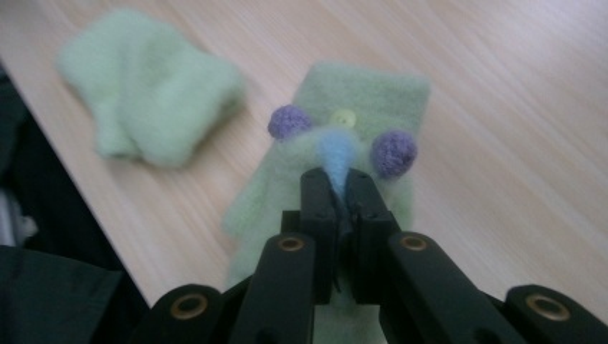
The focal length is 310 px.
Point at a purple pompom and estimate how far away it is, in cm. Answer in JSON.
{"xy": [288, 122], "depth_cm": 12.3}
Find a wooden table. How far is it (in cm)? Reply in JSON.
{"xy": [501, 108], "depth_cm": 18.6}
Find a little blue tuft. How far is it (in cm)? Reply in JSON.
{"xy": [337, 154], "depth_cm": 11.1}
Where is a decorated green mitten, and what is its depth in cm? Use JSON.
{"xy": [359, 113], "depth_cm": 14.3}
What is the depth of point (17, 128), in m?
0.26
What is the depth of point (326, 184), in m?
0.10
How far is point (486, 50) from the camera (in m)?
0.20
